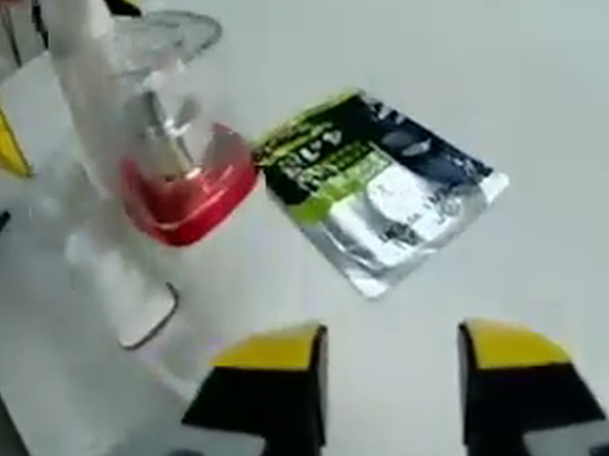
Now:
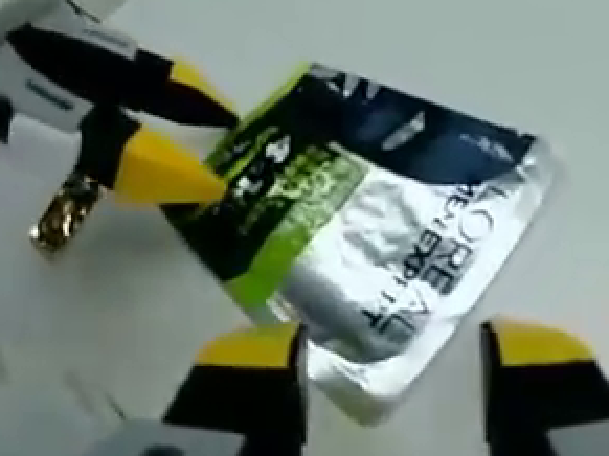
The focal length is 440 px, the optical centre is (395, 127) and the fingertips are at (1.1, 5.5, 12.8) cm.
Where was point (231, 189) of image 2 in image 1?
[292, 154]
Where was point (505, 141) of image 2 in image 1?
[474, 168]
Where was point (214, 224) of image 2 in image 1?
[279, 172]
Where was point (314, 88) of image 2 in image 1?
[359, 106]
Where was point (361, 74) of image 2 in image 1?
[392, 106]
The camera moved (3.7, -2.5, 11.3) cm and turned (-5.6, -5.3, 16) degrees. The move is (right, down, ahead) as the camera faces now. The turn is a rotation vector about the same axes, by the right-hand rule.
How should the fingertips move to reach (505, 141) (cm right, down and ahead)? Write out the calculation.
In image 1: (474, 168)
Lens distortion: small
Corrected for the turn = (474, 168) rotated by (5.6, 5.3, -16) degrees = (519, 96)
Shift in y = 96 - 141 = -45 px
Pixels from centre = 96 - 127 = -31 px
Depth = (focal length * move down - pixels from centre * move ahead) / shift = (440 * (-2.5) - (-31) * 11.3) / (-45) = (-1100 - (-350.3)) / (-45) = -749.7 / (-45) = 16.7 cm
Right of the camera = (x - centre x) * depth / focal length = (505 - 395) * 16.7 / 440 = 4.2 cm
Down from the camera = (y - centre y) * depth / focal length = (141 - 127) * 16.7 / 440 = 0.5 cm
From the fingertips = (right, down, depth) - fingertips = (4.2, 0.5, 16.7) - (1.1, 5.5, 12.8) = (3.1, -5.0, 3.9) cm
Would the fingertips close on that exact spot? no
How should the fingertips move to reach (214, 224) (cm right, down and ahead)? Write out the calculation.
In image 1: (279, 172)
Lens distortion: too large to triangulate
Estimated depth: about 18.2 cm
Right of the camera: about -8.1 cm
Down from the camera: about 4.4 cm
From the fingertips = (right, down, depth) - fingertips = (-8.1, 4.4, 18.2) - (1.1, 5.5, 12.8) = (-9.2, -1.1, 5.4) cm
Would the fingertips close on that exact spot? no
